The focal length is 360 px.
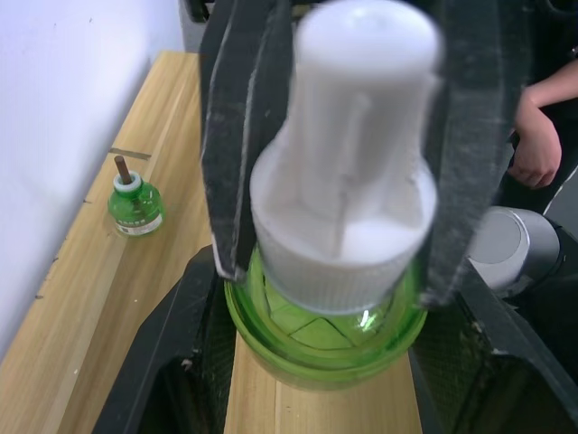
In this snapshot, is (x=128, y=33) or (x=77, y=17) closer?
(x=77, y=17)

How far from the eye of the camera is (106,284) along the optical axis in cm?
29.1

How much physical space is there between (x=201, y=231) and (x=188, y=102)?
0.658 ft

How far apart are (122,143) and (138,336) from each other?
14.90 inches

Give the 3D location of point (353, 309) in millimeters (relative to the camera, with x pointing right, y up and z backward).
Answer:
(12, -17, -65)

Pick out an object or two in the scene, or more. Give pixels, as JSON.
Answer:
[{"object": "white cap", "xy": [348, 173]}]

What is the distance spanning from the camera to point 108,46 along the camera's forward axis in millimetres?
399

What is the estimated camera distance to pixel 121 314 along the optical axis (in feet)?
0.907

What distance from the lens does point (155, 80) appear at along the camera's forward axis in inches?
18.63

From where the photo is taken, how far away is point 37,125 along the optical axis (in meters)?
0.288

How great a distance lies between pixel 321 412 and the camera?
0.792 ft

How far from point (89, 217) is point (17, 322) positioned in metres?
0.102

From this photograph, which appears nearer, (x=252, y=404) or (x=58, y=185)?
(x=252, y=404)

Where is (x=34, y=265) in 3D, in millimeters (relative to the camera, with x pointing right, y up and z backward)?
(-208, -42, -294)

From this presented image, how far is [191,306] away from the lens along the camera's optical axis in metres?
0.064

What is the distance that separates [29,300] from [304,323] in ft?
1.018

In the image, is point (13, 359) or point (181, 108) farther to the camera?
point (181, 108)

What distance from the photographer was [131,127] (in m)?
0.410
